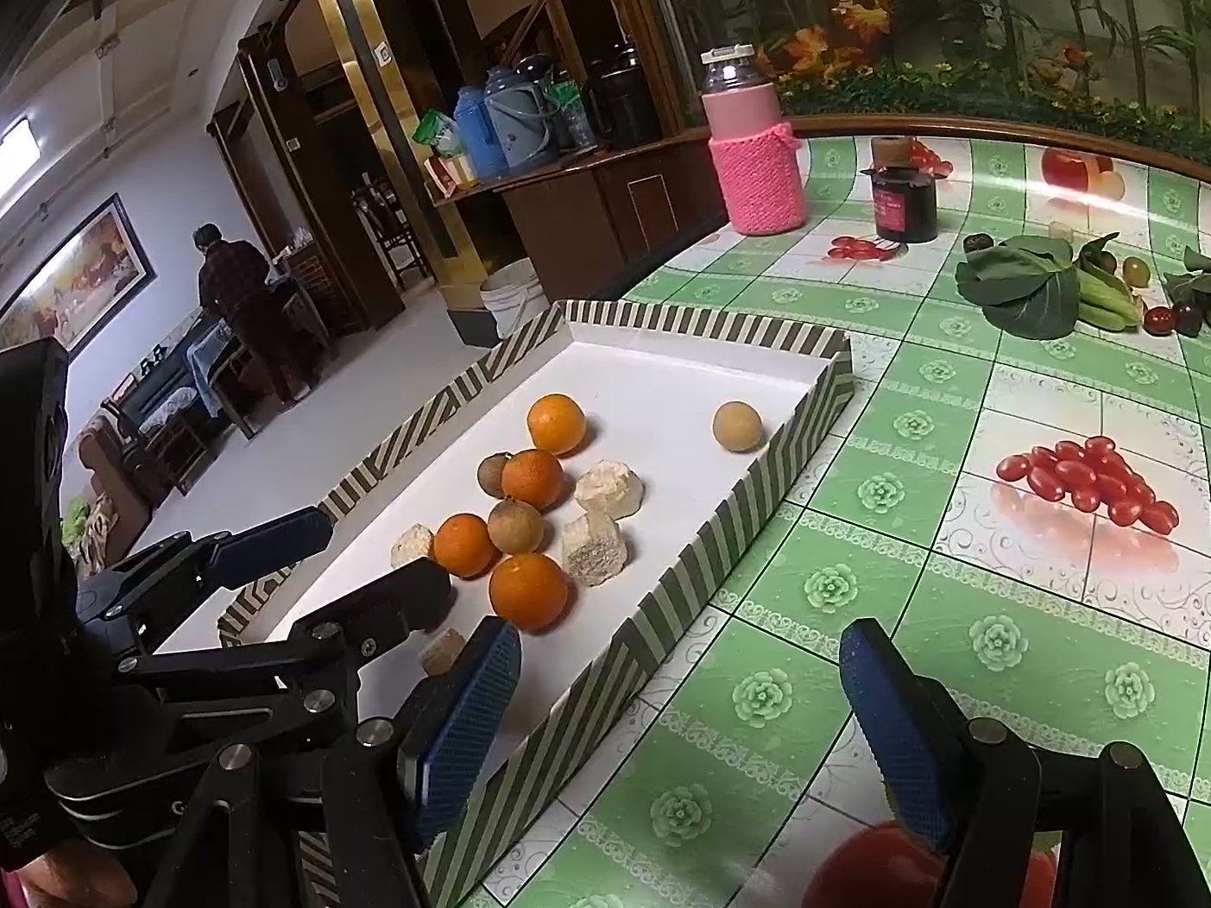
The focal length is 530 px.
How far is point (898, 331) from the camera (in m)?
0.300
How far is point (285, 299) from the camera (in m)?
2.737
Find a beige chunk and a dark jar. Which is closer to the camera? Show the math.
Beige chunk: at (593, 546), depth ≈ 21.3 cm
Dark jar: at (905, 192), depth ≈ 35.8 cm
Depths: 21.3 < 35.8
Closer to the camera: beige chunk
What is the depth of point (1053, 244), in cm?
29.3
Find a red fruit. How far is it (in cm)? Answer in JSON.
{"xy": [1010, 469], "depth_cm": 20.8}
